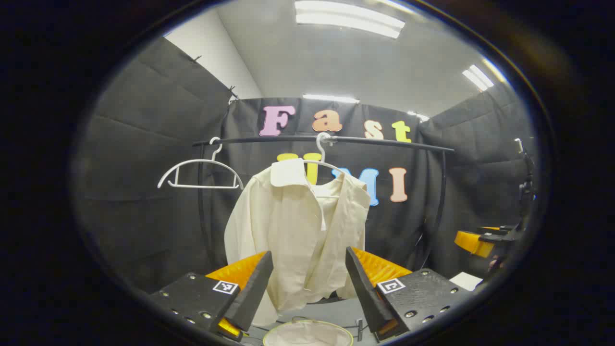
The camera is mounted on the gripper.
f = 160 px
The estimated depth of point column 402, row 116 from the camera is 93.2cm.
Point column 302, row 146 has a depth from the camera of 114.3cm.
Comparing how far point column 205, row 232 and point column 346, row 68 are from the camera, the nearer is point column 205, row 232.
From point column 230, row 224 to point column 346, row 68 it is 270.4cm.
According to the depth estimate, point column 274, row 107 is 122.7cm from the camera.
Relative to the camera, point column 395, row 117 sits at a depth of 95.2cm.
